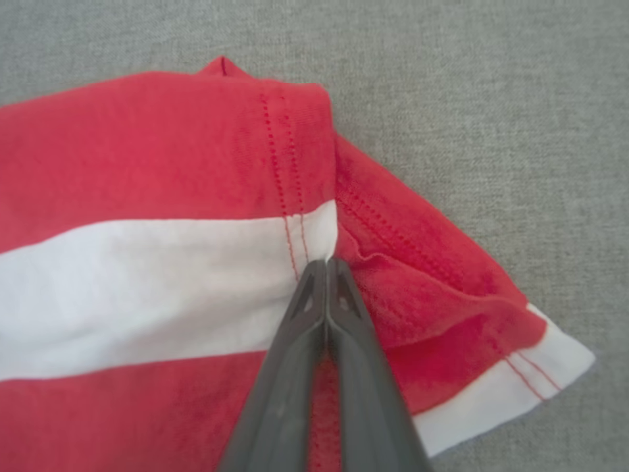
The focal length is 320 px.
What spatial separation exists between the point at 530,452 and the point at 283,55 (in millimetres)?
157

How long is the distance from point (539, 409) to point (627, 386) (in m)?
0.027

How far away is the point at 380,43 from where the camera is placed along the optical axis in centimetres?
11.4

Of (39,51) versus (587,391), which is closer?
(587,391)

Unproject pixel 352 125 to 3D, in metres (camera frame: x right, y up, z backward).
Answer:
(0.013, 0.038, -0.111)

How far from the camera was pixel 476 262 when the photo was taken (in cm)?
9.3

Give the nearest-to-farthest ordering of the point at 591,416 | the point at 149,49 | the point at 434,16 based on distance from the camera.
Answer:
the point at 591,416 < the point at 434,16 < the point at 149,49

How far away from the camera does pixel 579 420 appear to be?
8.5 cm

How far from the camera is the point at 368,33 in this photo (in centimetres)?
11.6

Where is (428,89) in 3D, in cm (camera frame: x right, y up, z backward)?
(3.8, 4.9, -10.7)

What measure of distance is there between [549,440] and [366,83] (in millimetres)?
130

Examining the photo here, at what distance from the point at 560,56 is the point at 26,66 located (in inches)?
8.60

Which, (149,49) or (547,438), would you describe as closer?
(547,438)

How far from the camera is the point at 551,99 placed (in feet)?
0.322

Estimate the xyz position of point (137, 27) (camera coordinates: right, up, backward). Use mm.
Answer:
(-73, 86, -140)

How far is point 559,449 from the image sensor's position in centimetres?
8.6

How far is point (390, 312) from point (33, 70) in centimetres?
18.8

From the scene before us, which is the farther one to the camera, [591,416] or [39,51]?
[39,51]

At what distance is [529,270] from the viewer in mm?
93

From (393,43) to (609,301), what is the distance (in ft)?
0.357

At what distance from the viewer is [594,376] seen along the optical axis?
0.281 feet

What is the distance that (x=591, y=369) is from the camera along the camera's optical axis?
0.086 metres

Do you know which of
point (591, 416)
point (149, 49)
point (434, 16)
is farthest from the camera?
point (149, 49)
